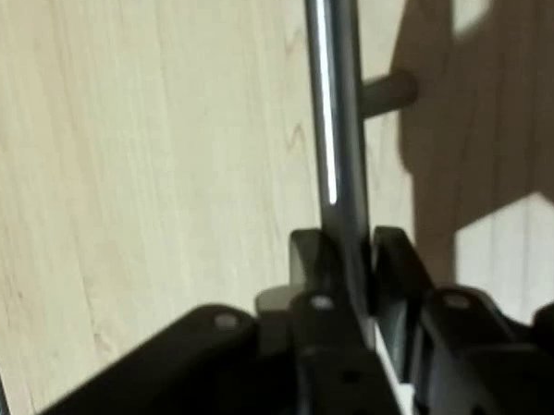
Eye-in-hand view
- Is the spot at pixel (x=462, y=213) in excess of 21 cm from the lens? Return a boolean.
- True
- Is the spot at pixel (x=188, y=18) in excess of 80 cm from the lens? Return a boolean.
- False
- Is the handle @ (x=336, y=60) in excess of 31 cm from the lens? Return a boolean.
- False
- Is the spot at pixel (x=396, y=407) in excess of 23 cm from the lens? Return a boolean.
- False
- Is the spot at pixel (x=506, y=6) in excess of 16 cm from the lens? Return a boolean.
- True
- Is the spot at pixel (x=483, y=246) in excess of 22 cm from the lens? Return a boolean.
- True
